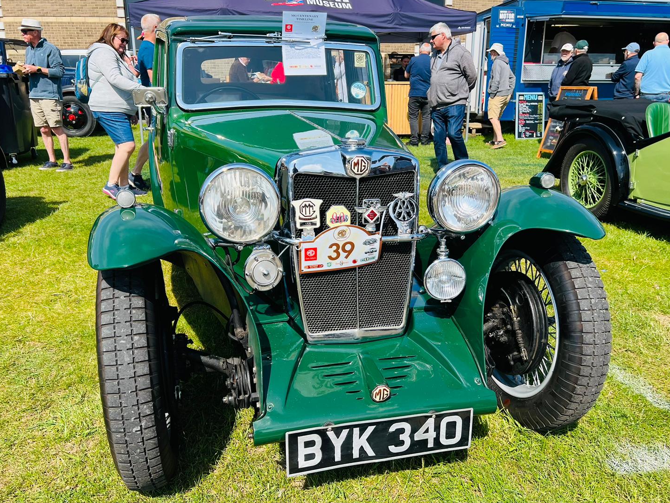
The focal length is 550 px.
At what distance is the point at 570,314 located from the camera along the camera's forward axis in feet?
7.83

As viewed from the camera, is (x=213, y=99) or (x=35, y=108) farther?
(x=35, y=108)

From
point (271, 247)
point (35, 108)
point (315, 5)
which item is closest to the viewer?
point (271, 247)

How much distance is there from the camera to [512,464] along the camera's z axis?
242cm

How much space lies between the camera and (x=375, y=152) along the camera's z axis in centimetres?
228

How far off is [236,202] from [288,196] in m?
0.21

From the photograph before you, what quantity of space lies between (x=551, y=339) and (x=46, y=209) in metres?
5.67

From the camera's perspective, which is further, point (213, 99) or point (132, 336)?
point (213, 99)

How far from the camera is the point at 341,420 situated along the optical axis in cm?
203

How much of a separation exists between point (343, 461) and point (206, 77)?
2.30m

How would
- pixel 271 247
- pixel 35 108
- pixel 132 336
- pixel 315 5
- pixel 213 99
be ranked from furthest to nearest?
pixel 315 5
pixel 35 108
pixel 213 99
pixel 271 247
pixel 132 336

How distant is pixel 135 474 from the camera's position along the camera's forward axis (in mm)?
2057

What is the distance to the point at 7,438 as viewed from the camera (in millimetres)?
2562

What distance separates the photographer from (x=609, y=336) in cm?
238

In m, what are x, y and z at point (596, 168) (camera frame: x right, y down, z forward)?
(2.76, -0.87, 5.85)

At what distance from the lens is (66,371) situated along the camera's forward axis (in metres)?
3.11

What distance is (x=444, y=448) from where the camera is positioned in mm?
2163

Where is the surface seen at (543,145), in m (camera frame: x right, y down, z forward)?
(3.50, -1.77, 9.28)

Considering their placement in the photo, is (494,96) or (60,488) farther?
(494,96)

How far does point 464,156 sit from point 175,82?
5.15 metres

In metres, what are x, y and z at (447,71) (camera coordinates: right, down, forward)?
(1.46, -2.33, 7.17)

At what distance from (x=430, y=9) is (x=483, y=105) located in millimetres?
2548

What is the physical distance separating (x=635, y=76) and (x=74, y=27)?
16328 millimetres
